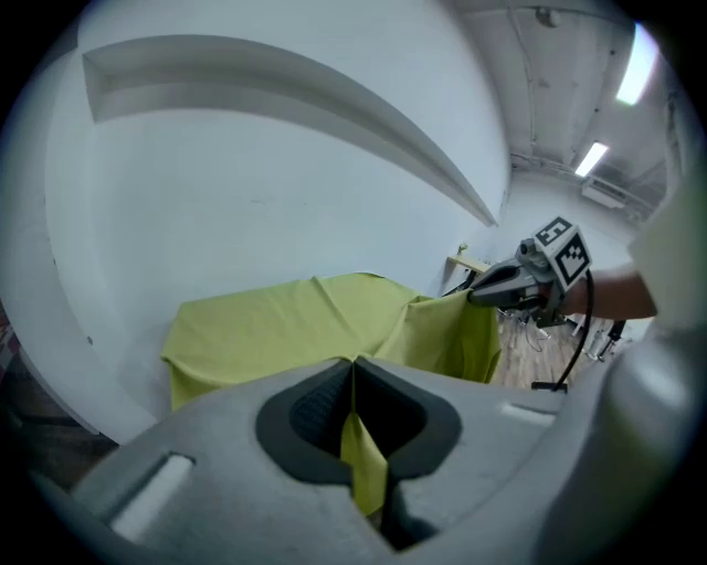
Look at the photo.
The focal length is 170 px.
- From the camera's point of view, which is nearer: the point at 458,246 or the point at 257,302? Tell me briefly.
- Pretty sure it's the point at 257,302.
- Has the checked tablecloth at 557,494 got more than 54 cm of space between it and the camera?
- I can't spot any checked tablecloth.
